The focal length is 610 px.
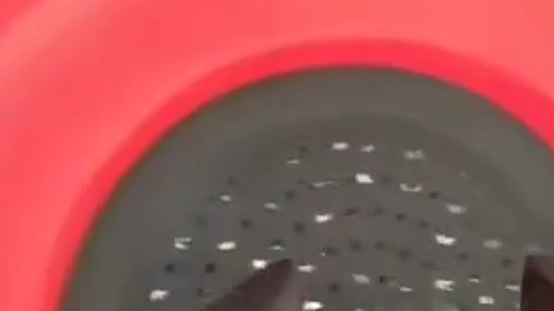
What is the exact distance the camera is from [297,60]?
0.139 m

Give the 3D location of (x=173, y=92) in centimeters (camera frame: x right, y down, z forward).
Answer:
(-2.0, -1.2, 12.8)

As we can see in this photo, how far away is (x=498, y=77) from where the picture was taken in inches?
5.56

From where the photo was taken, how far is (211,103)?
142mm

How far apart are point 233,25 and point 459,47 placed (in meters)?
0.051

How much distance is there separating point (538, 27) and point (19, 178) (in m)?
0.108

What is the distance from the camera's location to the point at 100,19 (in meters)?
0.111

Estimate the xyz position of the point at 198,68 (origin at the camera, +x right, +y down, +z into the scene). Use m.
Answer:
(-0.015, -0.017, 0.128)

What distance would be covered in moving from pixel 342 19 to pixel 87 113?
0.055 meters

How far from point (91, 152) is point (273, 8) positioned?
4.5 cm

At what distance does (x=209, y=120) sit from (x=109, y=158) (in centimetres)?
2.7

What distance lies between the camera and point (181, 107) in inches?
5.26

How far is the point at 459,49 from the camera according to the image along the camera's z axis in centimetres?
13.8

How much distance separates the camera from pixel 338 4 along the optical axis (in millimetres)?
130

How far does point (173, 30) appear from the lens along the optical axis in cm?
12.0

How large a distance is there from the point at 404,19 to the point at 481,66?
0.023 metres

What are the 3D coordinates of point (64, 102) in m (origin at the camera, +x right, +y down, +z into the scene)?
(-0.036, -0.009, 0.113)

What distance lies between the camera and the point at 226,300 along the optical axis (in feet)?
0.294
